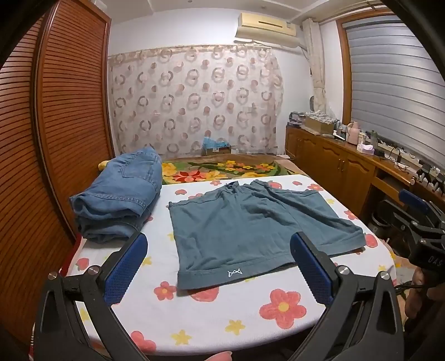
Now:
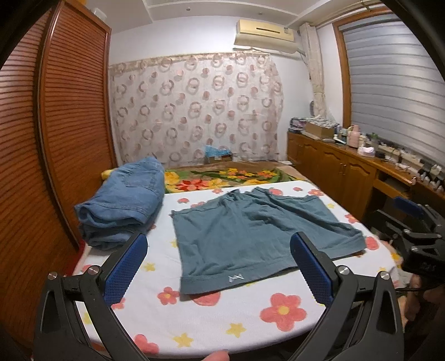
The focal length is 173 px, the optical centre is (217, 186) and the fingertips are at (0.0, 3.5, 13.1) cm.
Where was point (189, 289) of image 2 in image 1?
[187, 284]
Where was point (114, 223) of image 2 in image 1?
[110, 215]
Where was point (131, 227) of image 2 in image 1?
[127, 219]
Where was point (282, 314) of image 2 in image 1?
[282, 310]
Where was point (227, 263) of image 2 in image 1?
[226, 257]
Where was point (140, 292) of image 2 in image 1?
[137, 287]
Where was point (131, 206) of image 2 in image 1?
[127, 197]
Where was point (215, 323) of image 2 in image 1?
[214, 320]
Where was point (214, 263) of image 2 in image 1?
[212, 257]
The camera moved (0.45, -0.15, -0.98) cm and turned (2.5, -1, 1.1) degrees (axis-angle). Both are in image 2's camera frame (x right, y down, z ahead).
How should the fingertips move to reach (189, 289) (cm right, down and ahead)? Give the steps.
In image 1: (187, 284)
Lens distortion: too large to triangulate
Depth by eye ~ 22.5 cm
Right of the camera ~ -4.2 cm
Down from the camera ~ 15.6 cm
From the fingertips = (right, down, depth) - fingertips = (-4.2, 15.6, 22.5) - (0.0, 3.5, 13.1) = (-4.2, 12.1, 9.4) cm
Between the fingers? no
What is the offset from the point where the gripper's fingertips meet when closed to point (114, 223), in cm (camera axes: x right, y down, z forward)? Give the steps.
In image 1: (110, 215)
Lens distortion: too large to triangulate
Depth by eye ~ 29.2 cm
Right of the camera ~ -20.3 cm
Down from the camera ~ 7.4 cm
From the fingertips = (right, down, depth) - fingertips = (-20.3, 7.4, 29.2) - (0.0, 3.5, 13.1) = (-20.3, 3.9, 16.1) cm
Between the fingers? no
